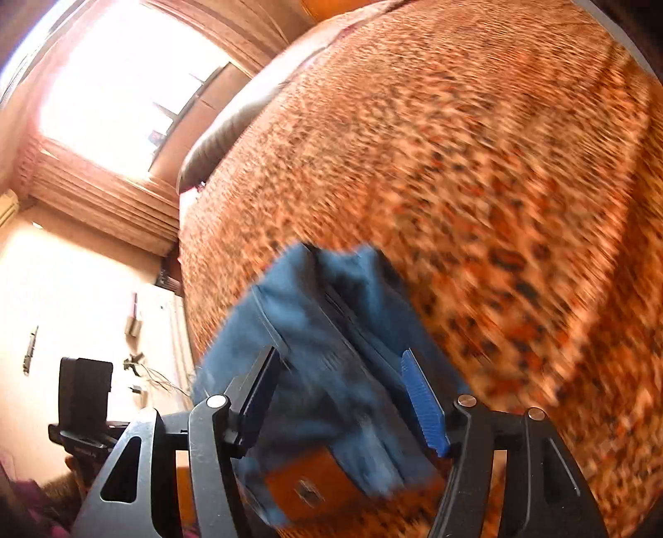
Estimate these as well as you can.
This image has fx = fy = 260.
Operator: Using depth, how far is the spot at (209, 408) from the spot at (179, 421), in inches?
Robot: Roughly 0.5 inches.
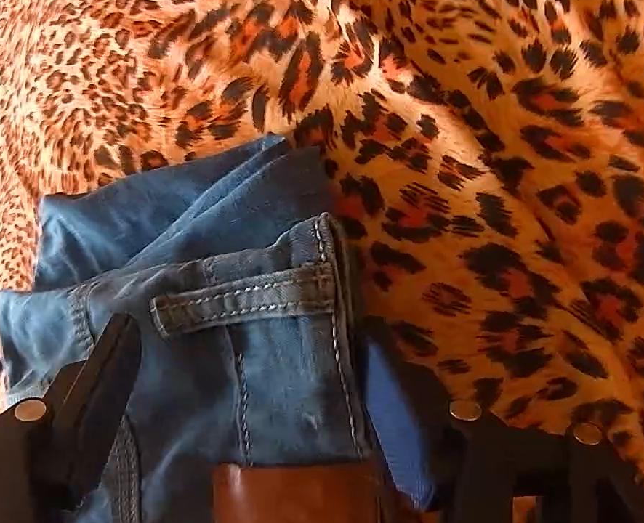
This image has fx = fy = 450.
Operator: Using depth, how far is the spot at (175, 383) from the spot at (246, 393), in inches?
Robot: Roughly 1.0 inches.
